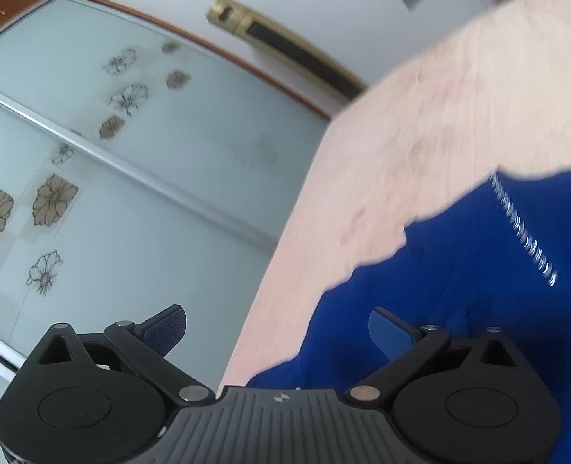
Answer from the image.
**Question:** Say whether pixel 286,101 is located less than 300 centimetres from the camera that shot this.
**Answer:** Yes

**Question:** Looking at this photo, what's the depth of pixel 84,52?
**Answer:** I'd say 87.6 centimetres.

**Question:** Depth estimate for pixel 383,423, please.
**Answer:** It's 4.7 centimetres away.

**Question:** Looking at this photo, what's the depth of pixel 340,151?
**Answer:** Roughly 51.8 centimetres.

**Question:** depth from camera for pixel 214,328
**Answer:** Looks like 90.6 centimetres.

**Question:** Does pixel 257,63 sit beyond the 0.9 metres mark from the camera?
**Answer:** Yes

